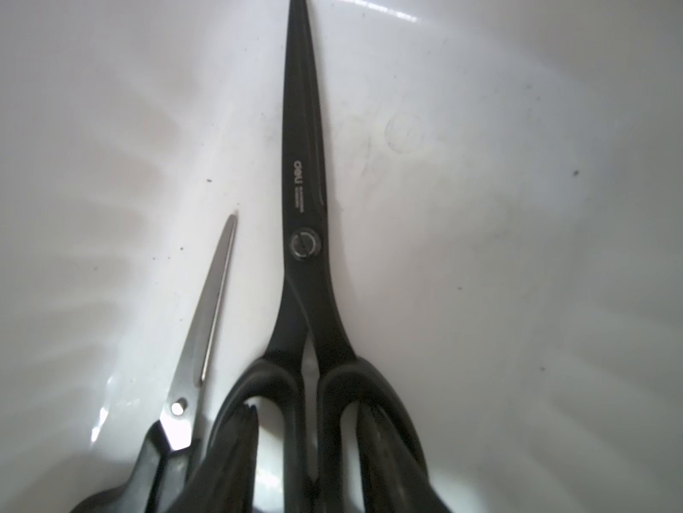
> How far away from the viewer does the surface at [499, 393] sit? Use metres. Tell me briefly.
Relative to the camera, the surface at [499, 393] sits at a depth of 0.101 metres.
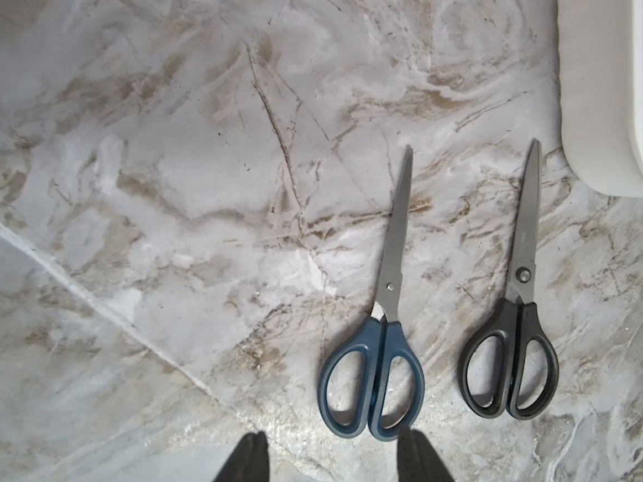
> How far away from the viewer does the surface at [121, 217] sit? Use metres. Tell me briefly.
Relative to the camera, the surface at [121, 217] sits at a depth of 0.207 metres.
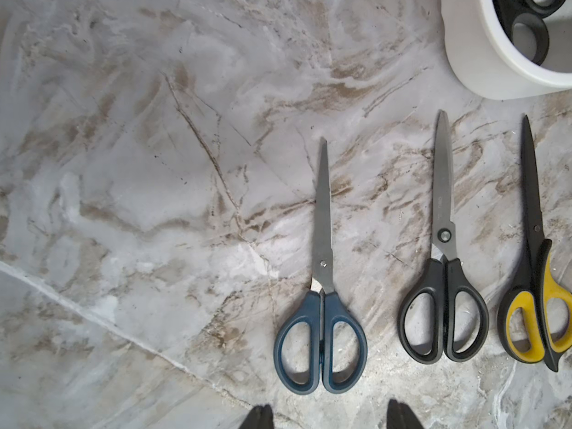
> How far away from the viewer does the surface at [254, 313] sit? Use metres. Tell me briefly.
Relative to the camera, the surface at [254, 313] sits at a depth of 0.220 metres.
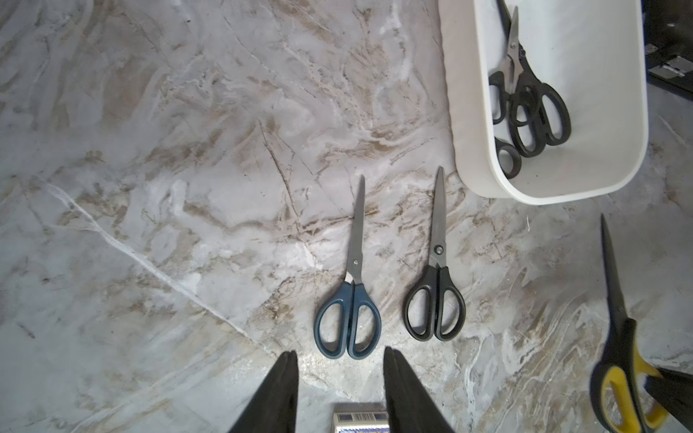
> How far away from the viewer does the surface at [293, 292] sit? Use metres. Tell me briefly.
Relative to the camera, the surface at [293, 292] sits at a depth of 0.232 metres.
